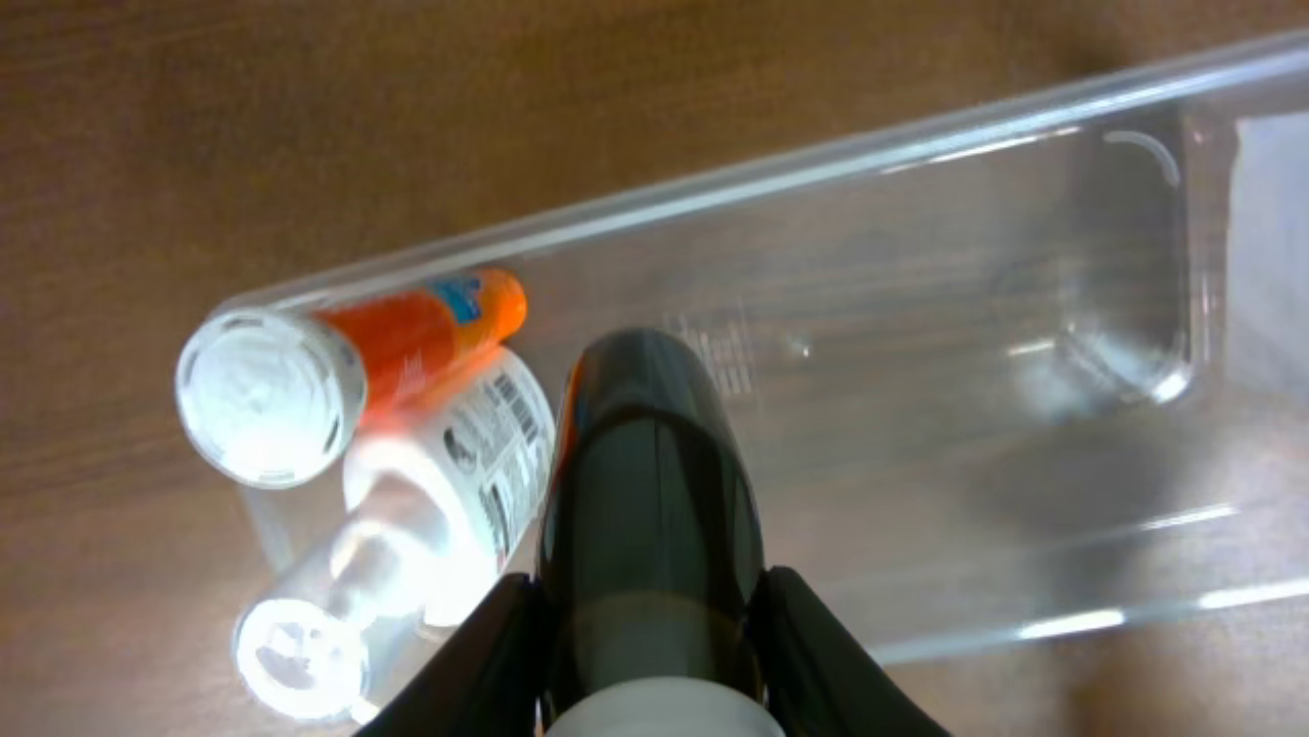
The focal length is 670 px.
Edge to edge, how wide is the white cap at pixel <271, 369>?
Something like 3.4 cm.
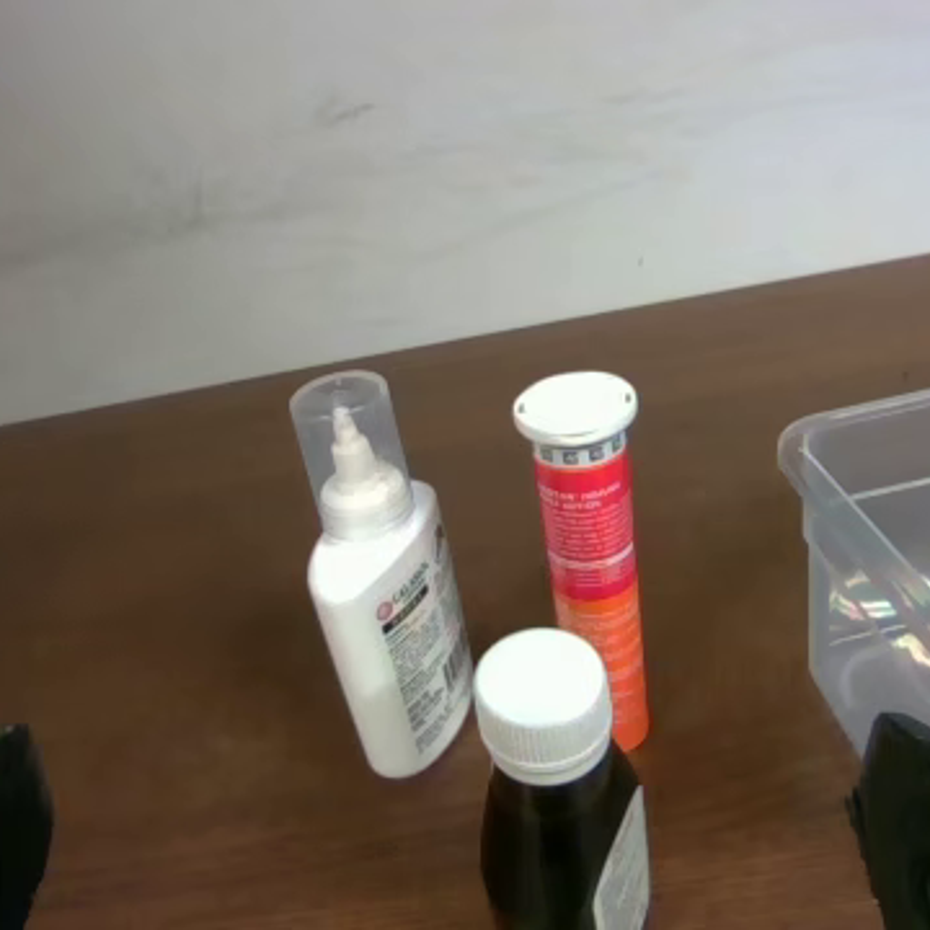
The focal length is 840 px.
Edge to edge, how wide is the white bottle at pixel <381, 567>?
Something like 4.7 cm.
